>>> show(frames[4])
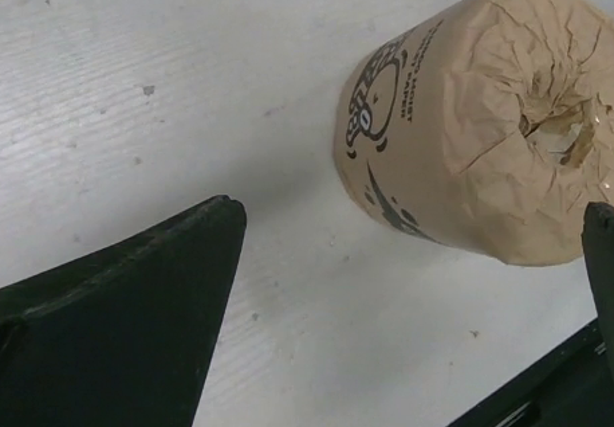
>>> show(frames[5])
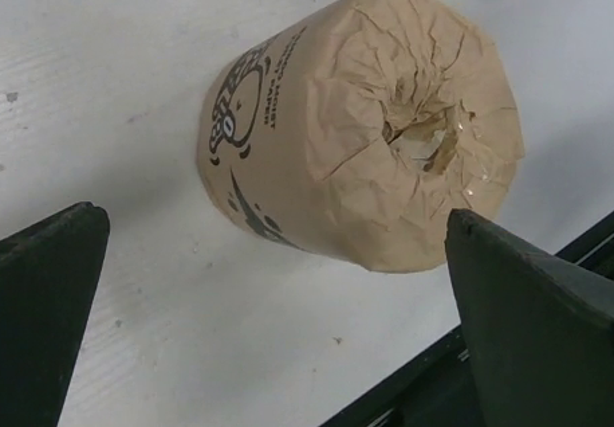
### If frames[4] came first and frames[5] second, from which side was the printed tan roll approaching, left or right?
right

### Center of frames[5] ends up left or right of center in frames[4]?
right

